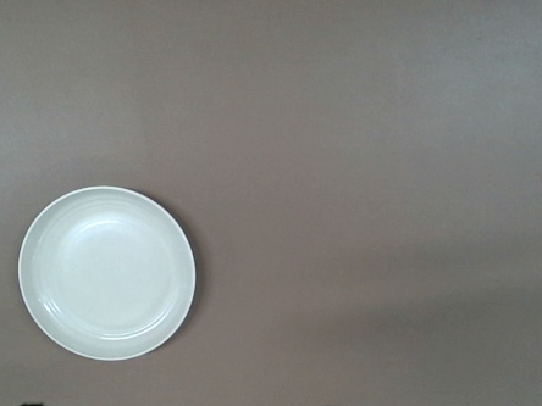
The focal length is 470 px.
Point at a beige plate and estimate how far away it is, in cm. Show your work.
Pixel: (109, 271)
Endpoints: (18, 273), (195, 273)
Size in pixels = 195 − 18 = 177 px
Real size ≈ 19.9 cm
Depth = focal length × real size ÷ size in pixels = 470 × 19.9 ÷ 177 = 52.8 cm
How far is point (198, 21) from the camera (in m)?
0.502
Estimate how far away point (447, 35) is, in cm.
49.9
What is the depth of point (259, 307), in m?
0.550
